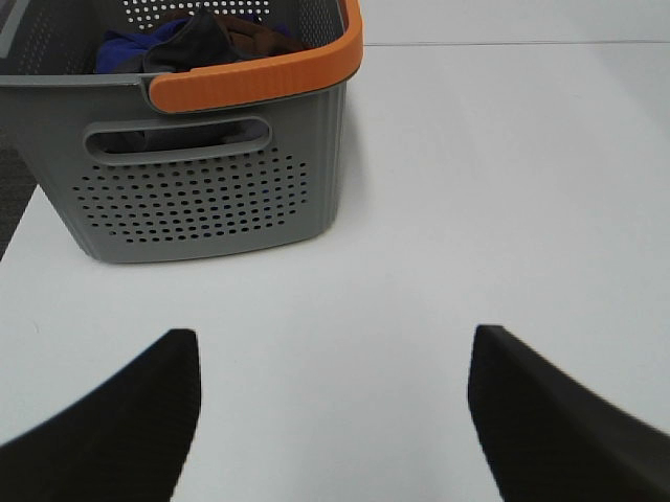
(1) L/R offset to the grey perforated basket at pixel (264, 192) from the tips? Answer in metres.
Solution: Left by 0.050 m.
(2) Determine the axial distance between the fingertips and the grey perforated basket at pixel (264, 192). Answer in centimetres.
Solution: 28.7 cm.
